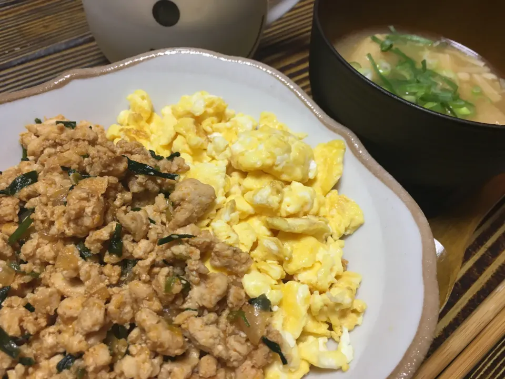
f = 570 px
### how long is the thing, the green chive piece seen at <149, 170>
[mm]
approx. 23 mm

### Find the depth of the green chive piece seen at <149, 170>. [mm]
approx. 221 mm

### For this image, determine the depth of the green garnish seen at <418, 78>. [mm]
approx. 260 mm

